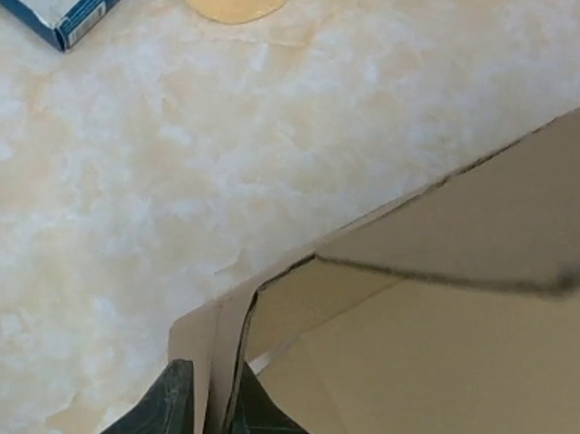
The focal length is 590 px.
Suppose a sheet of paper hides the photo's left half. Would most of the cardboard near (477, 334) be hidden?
No
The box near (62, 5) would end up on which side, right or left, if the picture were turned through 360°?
Left
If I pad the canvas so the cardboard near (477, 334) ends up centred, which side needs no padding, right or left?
Left
